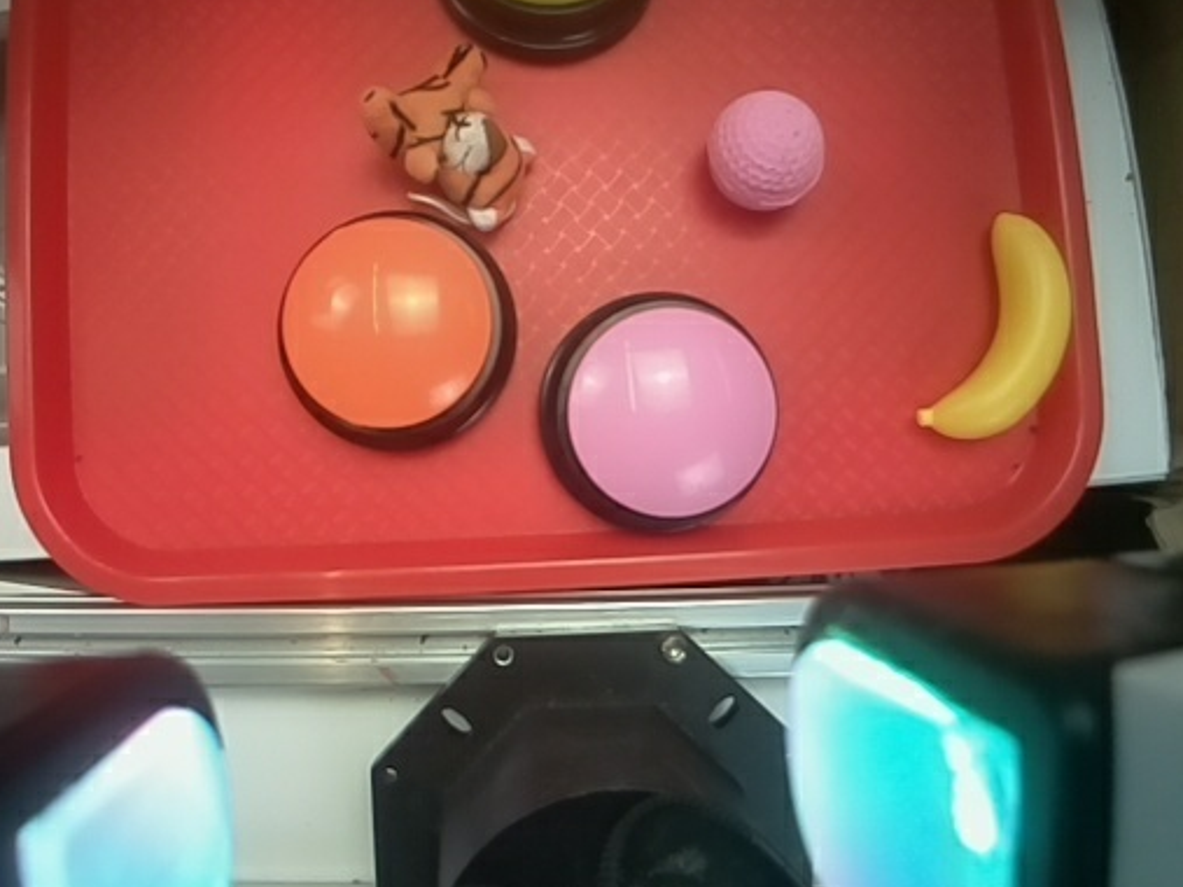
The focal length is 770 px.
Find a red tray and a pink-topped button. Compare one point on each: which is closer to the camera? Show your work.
Red tray: at (164, 47), depth: about 29.6 cm
Pink-topped button: at (666, 409), depth: about 26.1 cm
Comparison: 26.1 < 29.6
Closer to the camera: pink-topped button
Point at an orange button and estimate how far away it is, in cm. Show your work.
Pixel: (397, 323)
Opposite edges: (278, 331), (514, 331)
Span in pixels = 514 - 278 = 236 px
Actual span: about 8.1 cm
Depth = focal length * actual span / span in pixels = 770 * 8.1 / 236 = 26.4 cm
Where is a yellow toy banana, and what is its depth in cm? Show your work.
Pixel: (1009, 330)
Opposite edges: (969, 439), (1050, 237)
Span in pixels = sqrt((1050 - 969)^2 + (439 - 237)^2) = 218 px
Actual span: about 8.3 cm
Depth = focal length * actual span / span in pixels = 770 * 8.3 / 218 = 29.3 cm
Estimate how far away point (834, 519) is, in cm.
29.2
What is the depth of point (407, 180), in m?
0.294
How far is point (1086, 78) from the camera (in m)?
0.311
